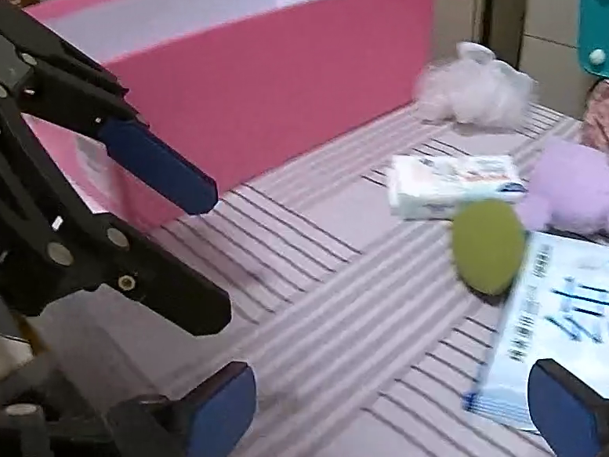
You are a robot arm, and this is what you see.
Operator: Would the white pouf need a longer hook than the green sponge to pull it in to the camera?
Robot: yes
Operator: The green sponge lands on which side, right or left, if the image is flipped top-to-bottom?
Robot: right
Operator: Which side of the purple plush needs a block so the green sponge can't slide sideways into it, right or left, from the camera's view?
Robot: left
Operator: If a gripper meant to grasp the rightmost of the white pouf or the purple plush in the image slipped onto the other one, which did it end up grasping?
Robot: the white pouf
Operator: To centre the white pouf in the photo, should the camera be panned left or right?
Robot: right
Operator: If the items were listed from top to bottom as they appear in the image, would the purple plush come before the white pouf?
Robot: no
